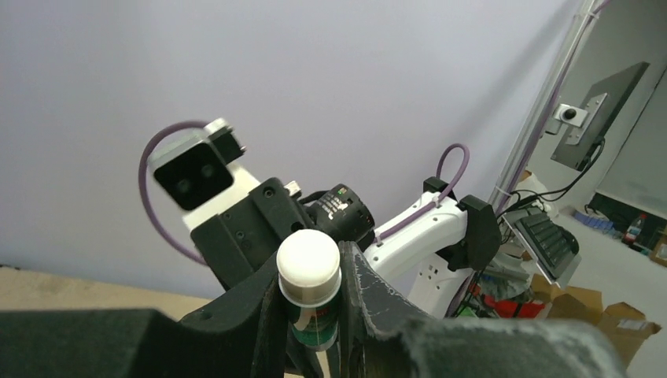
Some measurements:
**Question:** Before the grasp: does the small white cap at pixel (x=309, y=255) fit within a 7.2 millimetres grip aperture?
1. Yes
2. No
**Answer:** 2.

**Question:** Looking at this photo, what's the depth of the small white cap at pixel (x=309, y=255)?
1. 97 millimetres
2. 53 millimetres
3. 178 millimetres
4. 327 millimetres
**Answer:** 1.

